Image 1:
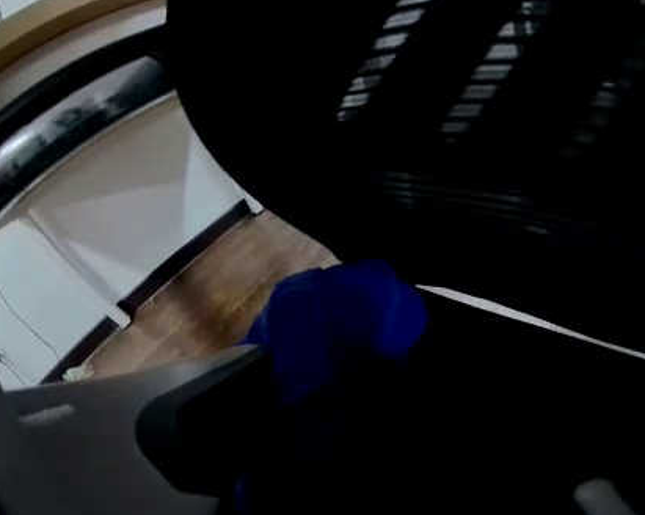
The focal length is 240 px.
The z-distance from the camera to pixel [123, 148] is 78 centimetres.
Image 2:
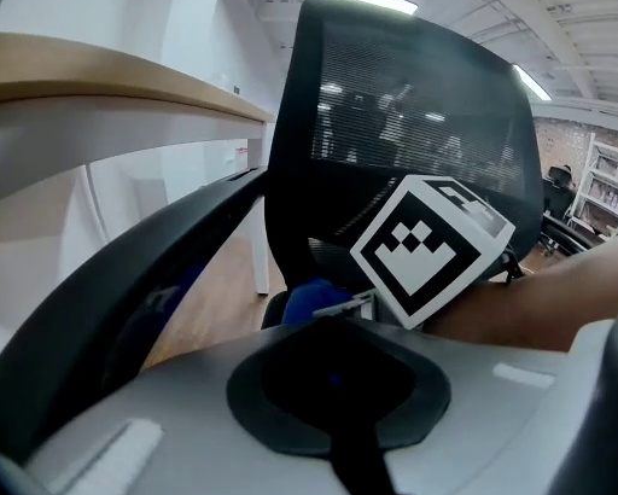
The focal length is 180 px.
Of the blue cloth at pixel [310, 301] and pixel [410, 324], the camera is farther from the blue cloth at pixel [310, 301].
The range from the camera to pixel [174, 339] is 64 centimetres.
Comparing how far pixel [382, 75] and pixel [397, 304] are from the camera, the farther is pixel [382, 75].
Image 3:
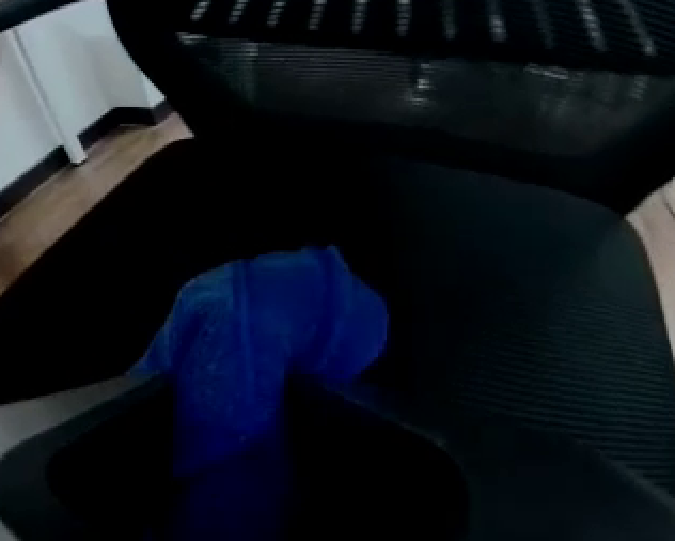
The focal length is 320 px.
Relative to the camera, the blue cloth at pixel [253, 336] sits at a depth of 10 centimetres.
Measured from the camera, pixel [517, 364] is 19 centimetres away.
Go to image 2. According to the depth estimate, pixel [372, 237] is 11 centimetres from the camera.
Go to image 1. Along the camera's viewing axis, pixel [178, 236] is 112 centimetres out.
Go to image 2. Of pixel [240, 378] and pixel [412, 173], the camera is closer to pixel [240, 378].
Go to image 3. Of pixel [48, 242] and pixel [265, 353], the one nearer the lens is pixel [265, 353].
